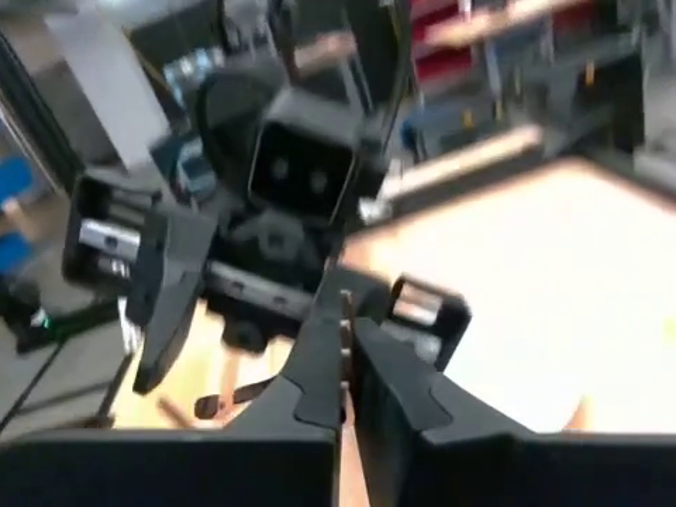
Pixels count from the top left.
### Estimate the true distance between the point at (526, 327) and the point at (128, 213). In inches, please. Roughly is fine. Say it as you would aloud.
Fifteen inches.

### The point at (669, 27) is how far from the camera in inches? Roughly is fine. Say it as you would aloud.
One hundred twenty-six inches.

### How far back from the lens is the point at (128, 213) in inches? Roughly is fine. Say it as you would aloud.
Eight inches.

### Is the camera closer to the point at (149, 102) than to the point at (471, 373)? (yes/no)
No.

### Depth estimate for the point at (526, 327), please. In inches, please. Roughly is fine. Say it as you would aloud.
Eighteen inches.

### Range to the point at (223, 110) in inches? Roughly is fine. Say it as you would aloud.
Ten inches.

### What's the depth to the point at (59, 48) in inches? Roughly is fine. Say it as you would aloud.
One hundred sixty-eight inches.

